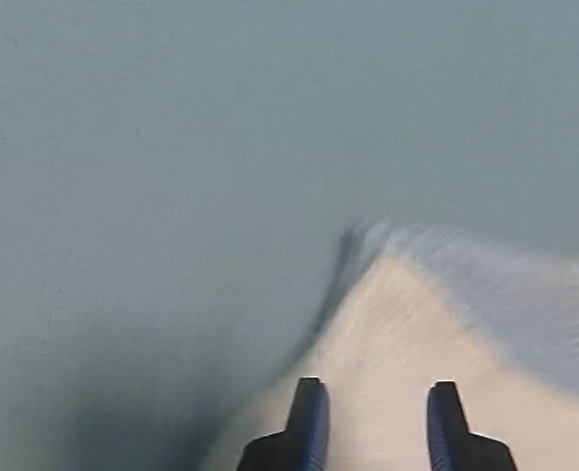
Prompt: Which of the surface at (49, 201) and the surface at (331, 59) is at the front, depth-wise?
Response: The surface at (49, 201)

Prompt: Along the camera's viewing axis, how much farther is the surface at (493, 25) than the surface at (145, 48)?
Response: 3.5 inches

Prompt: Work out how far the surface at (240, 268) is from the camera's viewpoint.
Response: 8.3 inches

